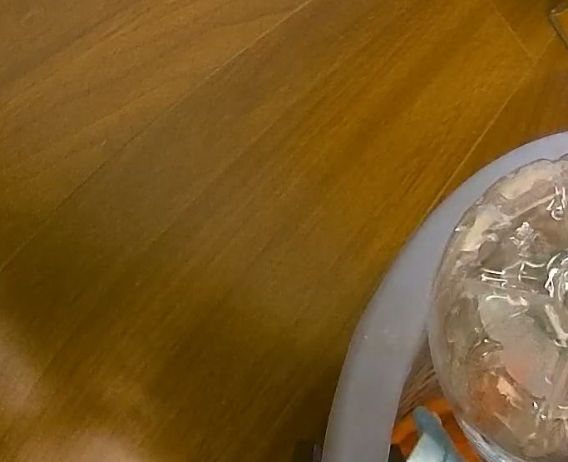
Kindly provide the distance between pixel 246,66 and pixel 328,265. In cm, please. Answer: Approximately 12 cm.
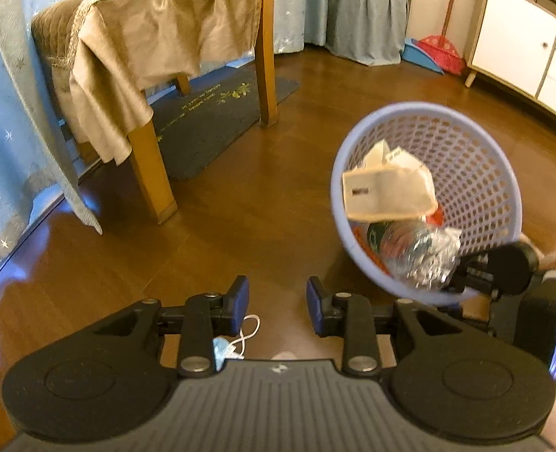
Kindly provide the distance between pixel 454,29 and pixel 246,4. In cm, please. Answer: Approximately 136 cm.
